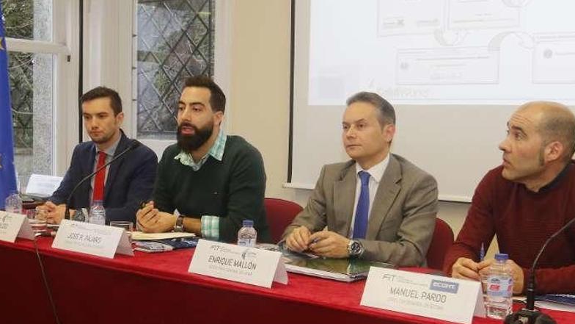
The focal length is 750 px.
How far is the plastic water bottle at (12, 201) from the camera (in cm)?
287.9
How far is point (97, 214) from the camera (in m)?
2.75
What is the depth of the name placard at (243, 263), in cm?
200.0
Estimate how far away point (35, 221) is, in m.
2.84
